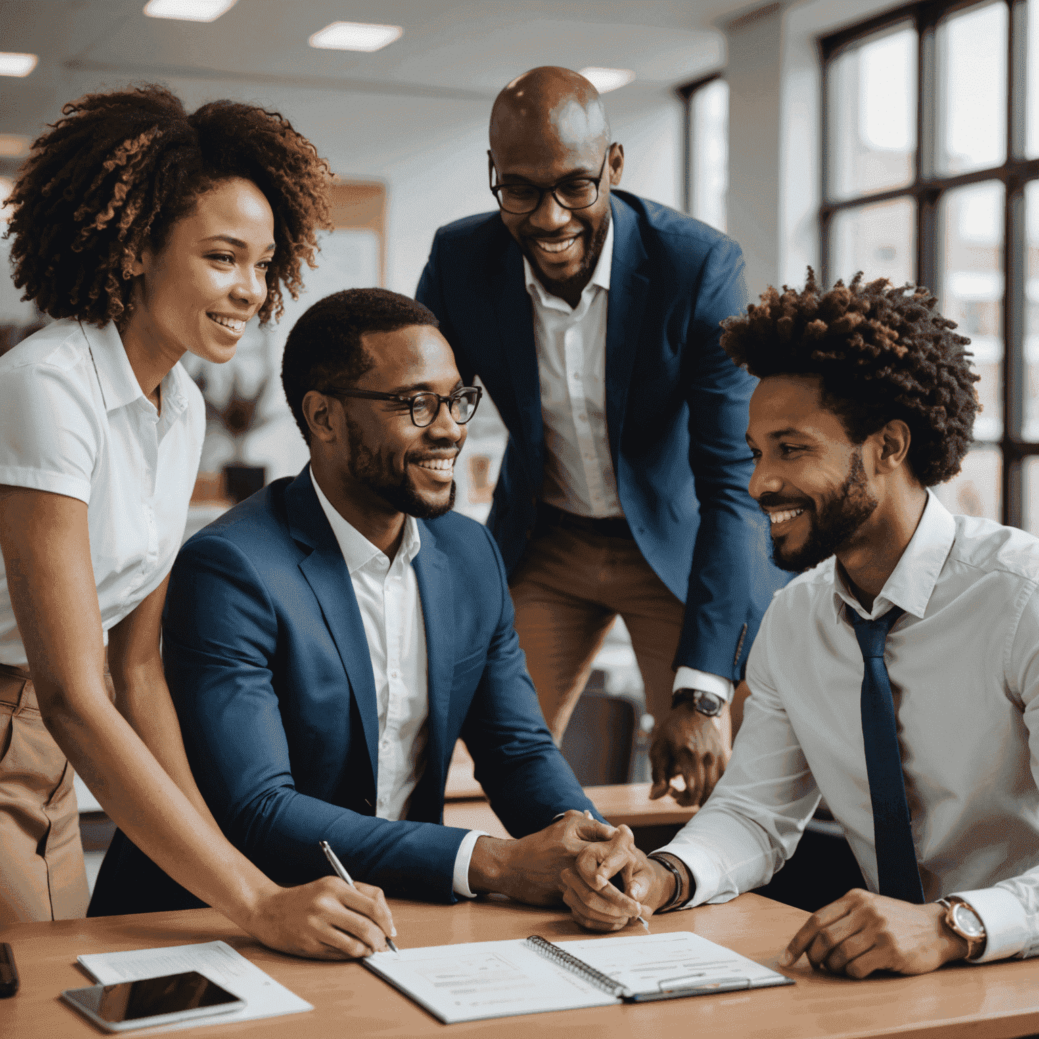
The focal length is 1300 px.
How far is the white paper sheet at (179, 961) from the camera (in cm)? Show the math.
Endpoints: (79, 956), (311, 1008)
Real size ≈ 24.7 cm
Size in pixels = √((311 − 79)² + (1008 − 956)²) = 238 px
Depth = focal length × real size ÷ size in pixels = 1300 × 24.7 ÷ 238 = 134.9 cm
